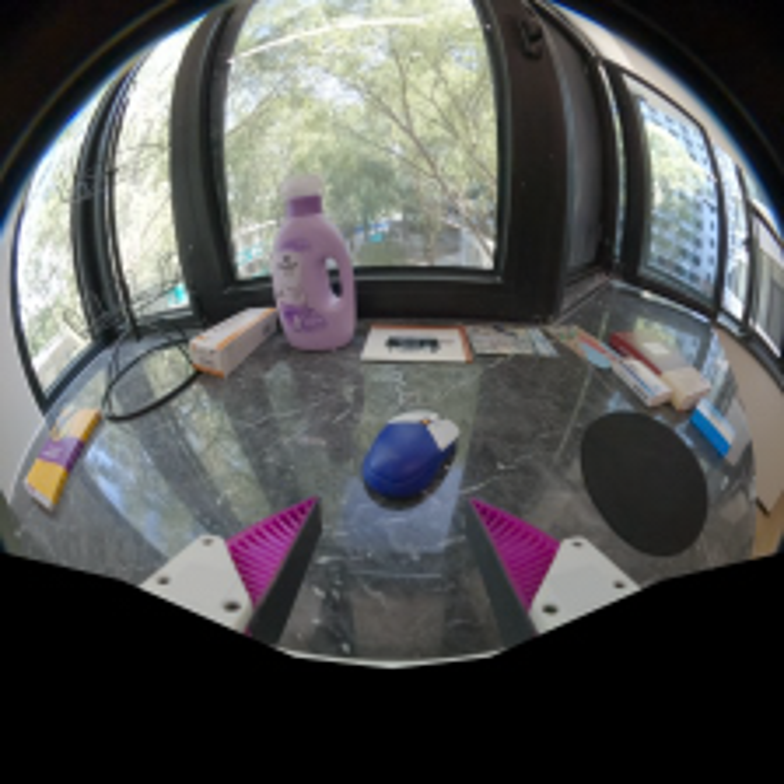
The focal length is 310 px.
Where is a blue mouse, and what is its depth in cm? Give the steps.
Pixel: (407, 456)
Endpoints: (378, 433), (439, 474)
Size in pixels = √((439 − 378)² + (474 − 433)²) = 73 px
True size ≈ 6.5 cm
Depth = focal length × true size / size in pixels = 310 × 6.5 / 73 = 27.6 cm
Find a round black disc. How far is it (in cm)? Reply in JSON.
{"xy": [645, 484], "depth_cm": 23.1}
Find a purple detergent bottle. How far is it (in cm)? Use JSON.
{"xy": [313, 274], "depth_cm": 40.6}
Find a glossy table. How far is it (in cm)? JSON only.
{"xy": [211, 474], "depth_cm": 27.5}
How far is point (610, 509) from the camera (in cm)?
22.0
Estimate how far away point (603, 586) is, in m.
0.060
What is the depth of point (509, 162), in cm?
34.8
